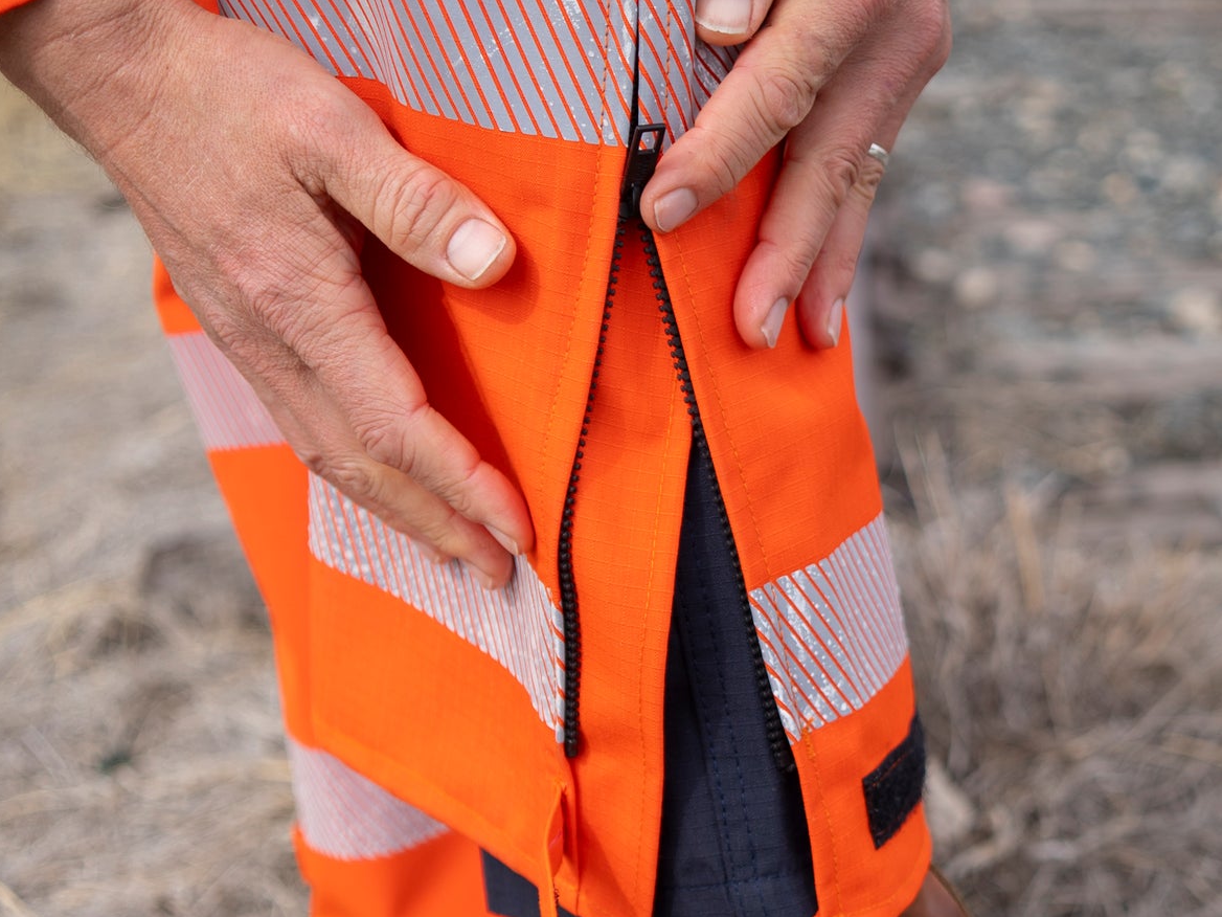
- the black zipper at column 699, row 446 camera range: 0.63 m
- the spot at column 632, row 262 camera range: 0.62 m
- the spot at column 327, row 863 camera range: 0.84 m
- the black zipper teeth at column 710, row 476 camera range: 0.64 m
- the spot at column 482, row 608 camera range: 0.70 m
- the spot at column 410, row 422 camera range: 0.65 m
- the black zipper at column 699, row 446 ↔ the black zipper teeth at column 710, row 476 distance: 0.01 m
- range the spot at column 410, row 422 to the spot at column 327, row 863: 0.25 m
